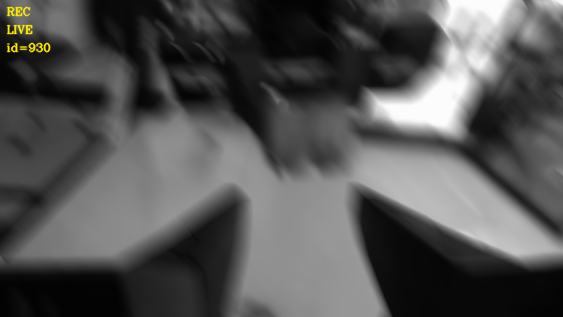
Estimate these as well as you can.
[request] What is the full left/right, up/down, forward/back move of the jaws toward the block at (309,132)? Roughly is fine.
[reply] Right by 0 centimeters; up by 2 centimeters; forward by 4 centimeters
